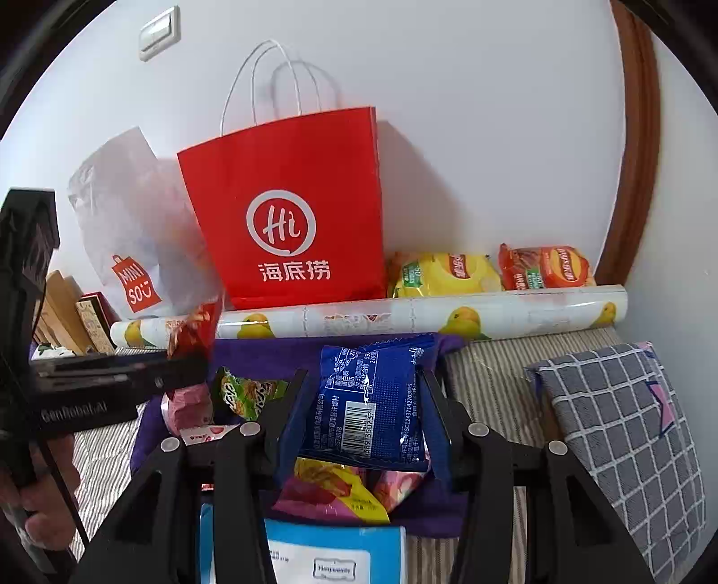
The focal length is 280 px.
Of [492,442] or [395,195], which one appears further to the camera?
[395,195]

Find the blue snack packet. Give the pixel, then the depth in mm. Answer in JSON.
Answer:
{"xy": [369, 395], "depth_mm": 105}

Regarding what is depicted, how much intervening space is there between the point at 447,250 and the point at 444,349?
21.1cm

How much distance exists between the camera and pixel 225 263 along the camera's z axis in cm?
33.4

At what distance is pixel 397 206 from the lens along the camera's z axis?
39.6 cm

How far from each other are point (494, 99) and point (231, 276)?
0.447 metres

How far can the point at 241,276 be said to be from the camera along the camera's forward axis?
0.348m

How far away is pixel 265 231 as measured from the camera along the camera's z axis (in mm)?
300

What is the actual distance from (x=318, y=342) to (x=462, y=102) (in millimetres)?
373

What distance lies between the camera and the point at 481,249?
0.433m

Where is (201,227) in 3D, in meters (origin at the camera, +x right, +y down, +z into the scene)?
(-0.207, -0.099, 0.295)

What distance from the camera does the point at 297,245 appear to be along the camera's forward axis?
0.311 metres

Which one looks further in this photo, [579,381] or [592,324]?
[592,324]

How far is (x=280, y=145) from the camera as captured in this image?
23.7 centimetres

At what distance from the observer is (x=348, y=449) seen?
0.098 meters

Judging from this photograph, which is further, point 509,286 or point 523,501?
point 509,286

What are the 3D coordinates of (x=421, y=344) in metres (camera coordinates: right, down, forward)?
(0.025, 0.017, 0.118)

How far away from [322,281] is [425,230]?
18.7 centimetres

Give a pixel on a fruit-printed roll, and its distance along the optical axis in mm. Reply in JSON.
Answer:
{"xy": [404, 316], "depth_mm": 310}

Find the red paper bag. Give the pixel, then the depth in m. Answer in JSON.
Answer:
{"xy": [287, 215], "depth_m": 0.286}
